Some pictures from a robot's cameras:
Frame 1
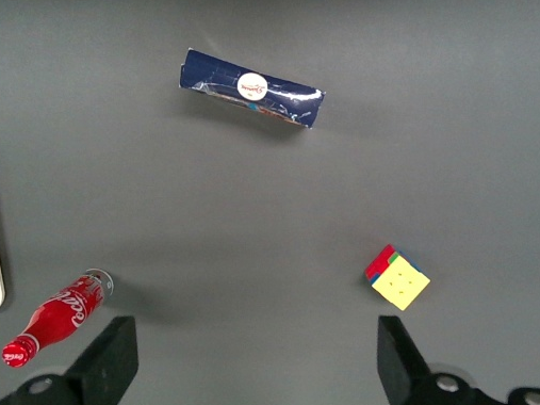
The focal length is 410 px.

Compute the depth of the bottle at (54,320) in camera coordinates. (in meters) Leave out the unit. 0.493
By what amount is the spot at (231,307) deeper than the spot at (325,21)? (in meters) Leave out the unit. 0.085
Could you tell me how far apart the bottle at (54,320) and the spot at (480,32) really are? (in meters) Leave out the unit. 0.655
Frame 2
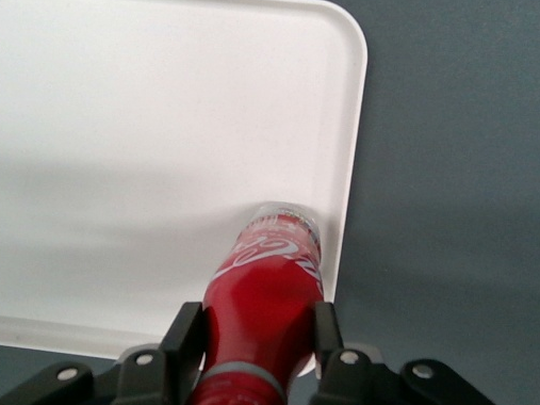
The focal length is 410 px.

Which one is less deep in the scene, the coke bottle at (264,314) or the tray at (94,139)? coke bottle
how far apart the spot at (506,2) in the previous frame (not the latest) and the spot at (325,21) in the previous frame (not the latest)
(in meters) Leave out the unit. 0.245
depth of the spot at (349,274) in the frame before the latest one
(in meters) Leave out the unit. 0.608
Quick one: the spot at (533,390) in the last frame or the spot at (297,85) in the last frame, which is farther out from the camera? spot at (533,390) in the last frame
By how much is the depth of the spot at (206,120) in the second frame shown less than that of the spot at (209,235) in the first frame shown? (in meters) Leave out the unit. 0.321
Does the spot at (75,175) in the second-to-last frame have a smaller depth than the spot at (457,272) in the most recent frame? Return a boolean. False
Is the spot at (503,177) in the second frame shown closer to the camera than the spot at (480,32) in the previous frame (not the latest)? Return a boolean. True
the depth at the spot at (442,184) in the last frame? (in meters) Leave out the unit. 0.286
